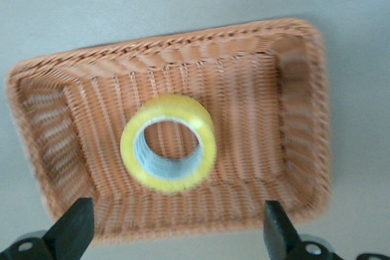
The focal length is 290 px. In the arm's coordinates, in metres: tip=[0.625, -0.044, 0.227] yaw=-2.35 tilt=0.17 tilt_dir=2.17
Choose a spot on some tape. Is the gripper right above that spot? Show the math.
Tape: pixel (170, 142)
Going straight down, the gripper lands at: (193, 124)
Gap right in the image ≈ -0.036 m
Gap up in the image ≈ -0.042 m
Image right, in the arm's axes = (cos(yaw), sin(yaw)) = (cos(-2.35), sin(-2.35)) = (-0.703, -0.711)
Image up, in the arm's axes = (-sin(yaw), cos(yaw)) = (0.711, -0.703)
Move = gap right * image right + gap up * image up = -0.036 * (-0.703, -0.711) + (-0.042) * (0.711, -0.703) = (-0.005, 0.055) m
Target = tip + move = (0.625, -0.044) + (-0.005, 0.055) = (0.620, 0.011) m
Distance to move = sqrt((-0.005)^2 + 0.055^2) = 0.055 m
Lined up (within 0.02 m)? 0.055 >= 0.02, so no
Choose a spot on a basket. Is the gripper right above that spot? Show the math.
Basket: pixel (286, 74)
Going straight down, the gripper lands at: (193, 124)
Gap right in the image ≈ 0.111 m
Gap up in the image ≈ 0.051 m
Image right, in the arm's axes = (cos(yaw), sin(yaw)) = (cos(-2.35), sin(-2.35)) = (-0.703, -0.711)
Image up, in the arm's axes = (-sin(yaw), cos(yaw)) = (0.711, -0.703)
Move = gap right * image right + gap up * image up = 0.111 * (-0.703, -0.711) + 0.051 * (0.711, -0.703) = (-0.042, -0.115) m
Target = tip + move = (0.625, -0.044) + (-0.042, -0.115) = (0.583, -0.159) m
Distance to move = sqrt((-0.042)^2 + (-0.115)^2) = 0.122 m
Lined up (within 0.02 m)? 0.122 >= 0.02, so no
